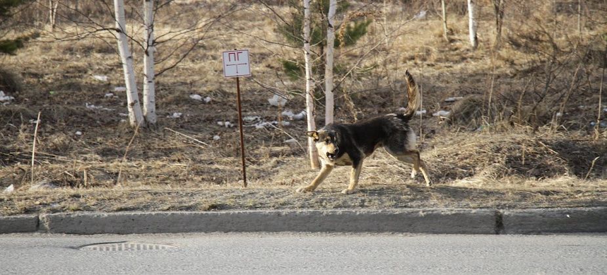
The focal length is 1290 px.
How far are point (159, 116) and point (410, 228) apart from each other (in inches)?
684

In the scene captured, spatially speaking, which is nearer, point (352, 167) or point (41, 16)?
point (352, 167)

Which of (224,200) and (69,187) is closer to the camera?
(224,200)

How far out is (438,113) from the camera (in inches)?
1131

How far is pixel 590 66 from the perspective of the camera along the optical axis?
32.5m

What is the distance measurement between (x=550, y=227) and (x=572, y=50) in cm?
1565

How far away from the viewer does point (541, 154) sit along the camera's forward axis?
66.4 ft

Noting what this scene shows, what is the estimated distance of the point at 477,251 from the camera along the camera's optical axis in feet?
37.6

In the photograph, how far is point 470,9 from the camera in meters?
39.3

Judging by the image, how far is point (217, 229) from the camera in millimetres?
13266

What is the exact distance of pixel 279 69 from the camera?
37.1 metres

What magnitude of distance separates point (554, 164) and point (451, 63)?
18.3m

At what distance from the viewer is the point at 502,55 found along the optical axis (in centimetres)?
3722

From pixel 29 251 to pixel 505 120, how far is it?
14.4 m

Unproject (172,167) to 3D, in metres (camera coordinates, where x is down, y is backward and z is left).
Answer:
(0.53, -22.48, 2.28)

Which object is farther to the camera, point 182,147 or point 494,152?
point 182,147

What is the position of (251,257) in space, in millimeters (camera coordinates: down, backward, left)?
(1050, -11219, 452)

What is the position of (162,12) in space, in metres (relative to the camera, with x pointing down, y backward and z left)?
(-5.14, -52.62, 5.77)

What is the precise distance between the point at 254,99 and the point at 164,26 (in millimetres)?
14618

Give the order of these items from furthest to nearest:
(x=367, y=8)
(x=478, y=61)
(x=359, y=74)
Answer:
(x=478, y=61) > (x=359, y=74) > (x=367, y=8)

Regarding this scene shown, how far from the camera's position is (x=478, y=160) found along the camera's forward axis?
1997cm

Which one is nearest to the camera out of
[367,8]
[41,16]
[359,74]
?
[367,8]

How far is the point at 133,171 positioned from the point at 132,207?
812cm
